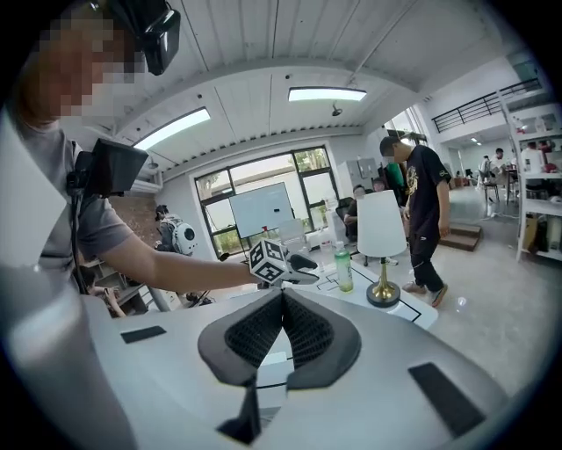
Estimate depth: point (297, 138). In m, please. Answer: Around 2.76 m
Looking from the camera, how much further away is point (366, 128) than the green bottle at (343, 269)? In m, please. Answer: Around 2.30 m
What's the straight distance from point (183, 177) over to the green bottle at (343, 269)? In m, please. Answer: Around 3.66 m
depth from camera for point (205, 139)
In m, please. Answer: Around 2.09 m
